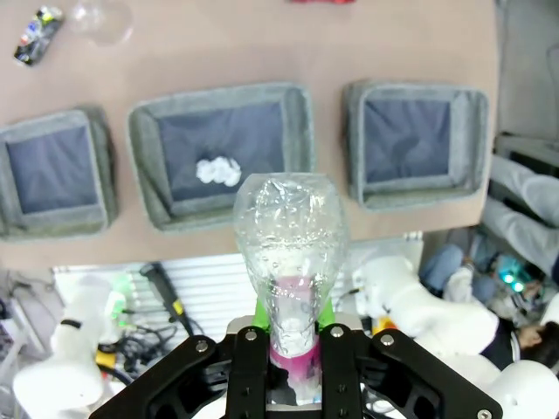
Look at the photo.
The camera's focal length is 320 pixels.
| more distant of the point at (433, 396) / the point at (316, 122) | The point at (316, 122) |
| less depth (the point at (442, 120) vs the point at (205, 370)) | The point at (205, 370) |
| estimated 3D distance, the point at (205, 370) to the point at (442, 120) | 65.1 cm |
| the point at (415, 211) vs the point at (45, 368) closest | The point at (45, 368) |
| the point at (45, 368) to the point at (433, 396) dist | 67.6 cm |
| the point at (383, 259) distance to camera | 81.9 cm |
